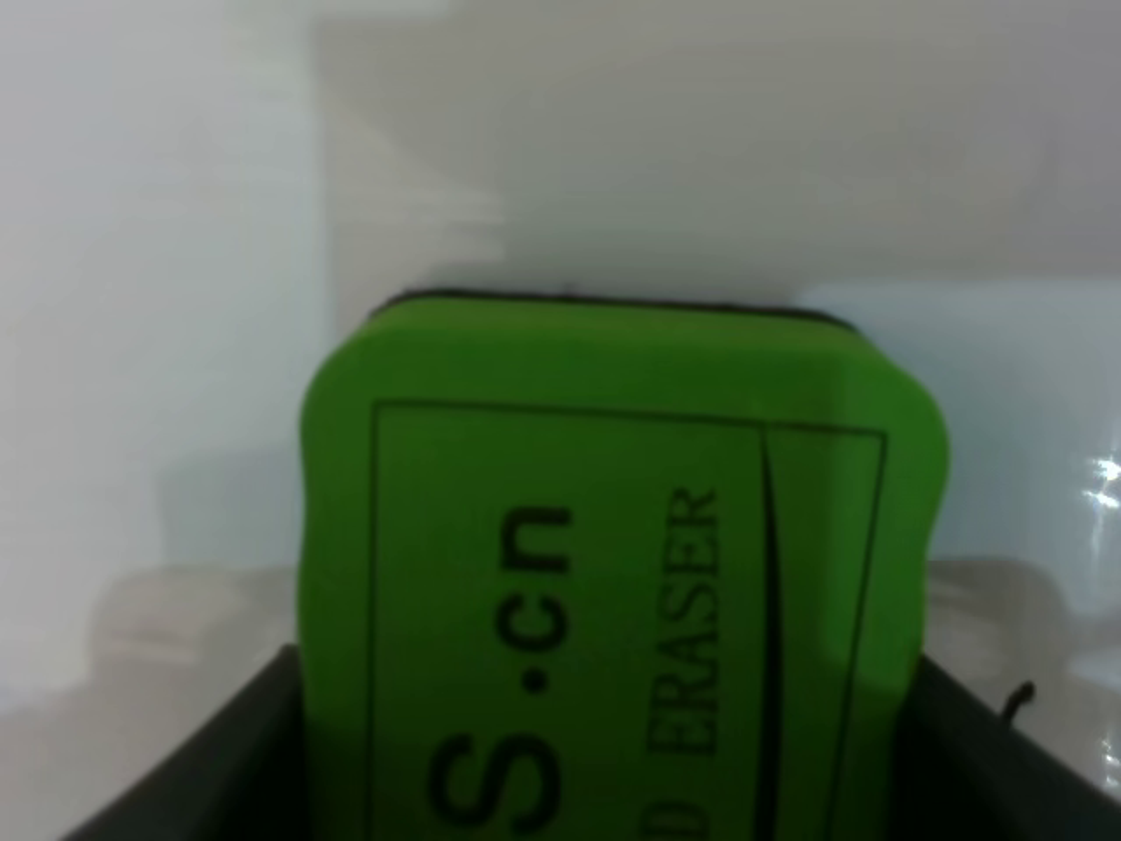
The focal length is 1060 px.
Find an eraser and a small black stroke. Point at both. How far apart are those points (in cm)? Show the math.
Eraser: at (622, 580), depth ≈ 9.8 cm
Small black stroke: at (1020, 703), depth ≈ 12.8 cm
Offset in the image plane ≈ 5.3 cm
Depth offset = 12.8 − 9.8 = 3.0 cm
Straight-line distance = √(offset in the image plane² + depth offset²) = √(5.3² + 3.0²) = 6.1 cm
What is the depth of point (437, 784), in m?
0.103
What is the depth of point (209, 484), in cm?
12.0
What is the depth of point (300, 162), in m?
0.108
